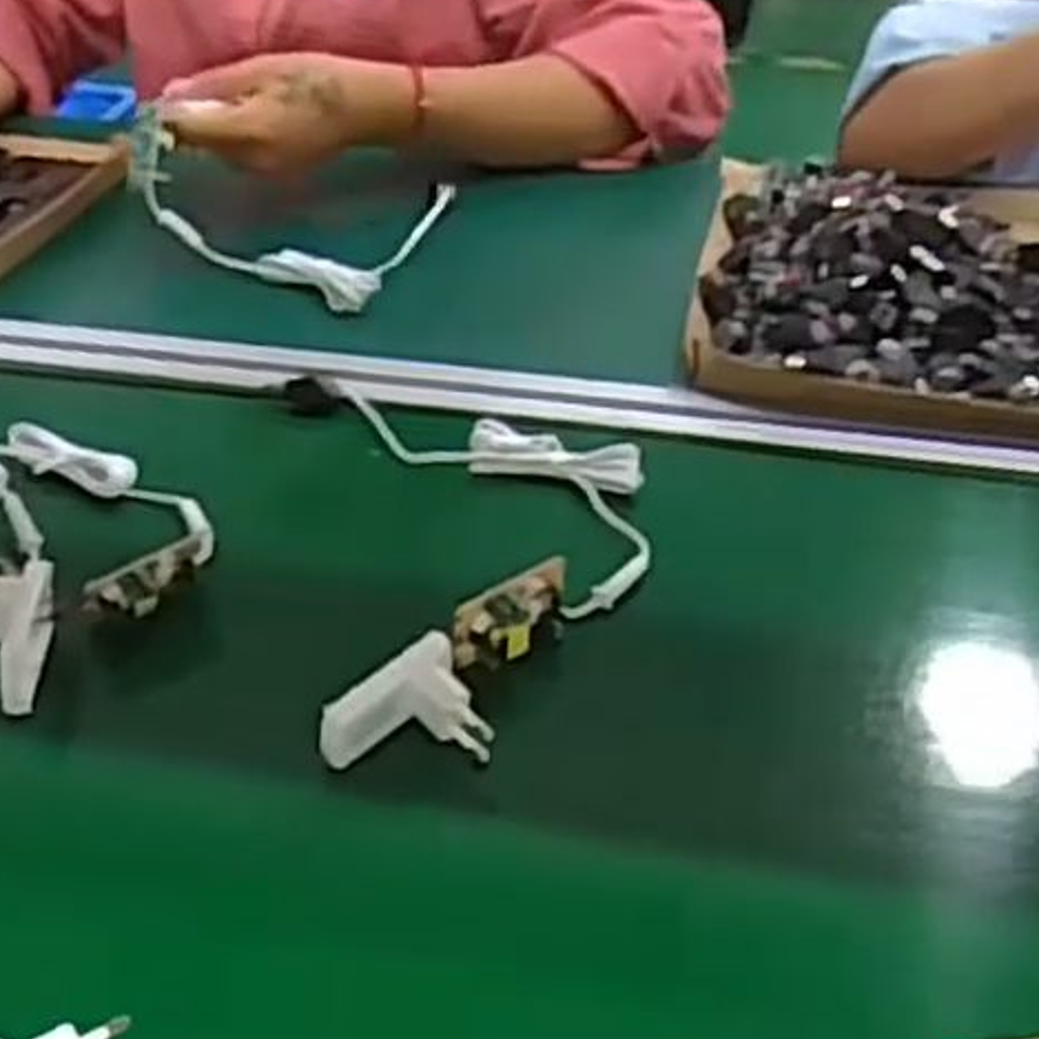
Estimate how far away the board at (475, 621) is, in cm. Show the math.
Endpoints: (332, 378), (332, 771)
Actual size ~ 17.6 cm
Size in the image = 771 - 378 = 393 px
Focal length ~ 1500 px
Distance from the camera = focal length * actual size / size in the image = 1500 * 17.6 / 393 = 67.2 cm
